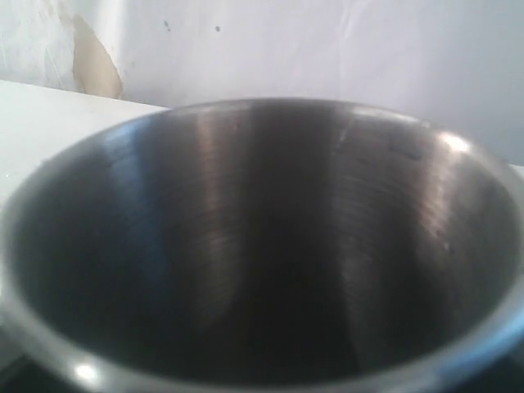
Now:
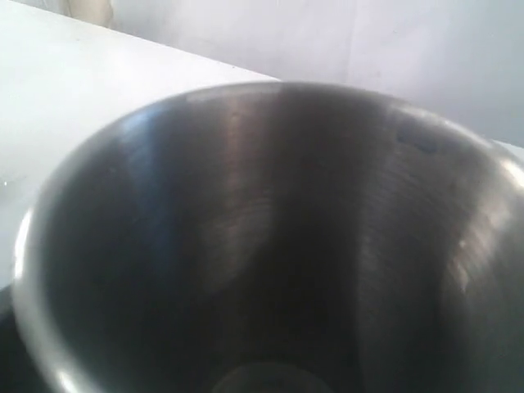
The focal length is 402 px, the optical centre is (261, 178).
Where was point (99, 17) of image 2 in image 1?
[110, 92]
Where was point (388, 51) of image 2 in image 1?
[376, 84]
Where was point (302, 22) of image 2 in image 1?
[294, 70]
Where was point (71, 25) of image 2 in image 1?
[86, 101]
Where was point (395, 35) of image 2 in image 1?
[381, 70]
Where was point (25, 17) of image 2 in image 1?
[44, 99]
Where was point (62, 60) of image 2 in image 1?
[78, 131]
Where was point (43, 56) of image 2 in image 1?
[61, 129]
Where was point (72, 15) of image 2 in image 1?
[86, 92]
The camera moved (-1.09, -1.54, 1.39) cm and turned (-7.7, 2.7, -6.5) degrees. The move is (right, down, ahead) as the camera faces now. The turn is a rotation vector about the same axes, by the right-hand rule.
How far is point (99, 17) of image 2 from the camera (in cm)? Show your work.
In image 1: (110, 92)
Lens distortion: small
With the camera's turn undone = (110, 92) rotated by (7.7, -2.7, 6.5) degrees = (96, 12)
Shift in y = 12 - 17 = -5 px, too small to triangulate
Estimated depth ≈ 60.4 cm
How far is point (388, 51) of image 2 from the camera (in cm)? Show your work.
In image 1: (376, 84)
Lens distortion: small
With the camera's turn undone = (376, 84) rotated by (7.7, -2.7, 6.5) degrees = (373, 40)
Shift in x = 373 - 388 = -15 px
Pixels from centre = 373 - 261 = 112 px
Depth = (focal length × move right - pixels from centre × move ahead) / shift = (402 × (-1.09) - 112 × 1.39) / (-15) = (-438.18 - 155.68) / (-15) = -593.86 / (-15) = 39.6 cm
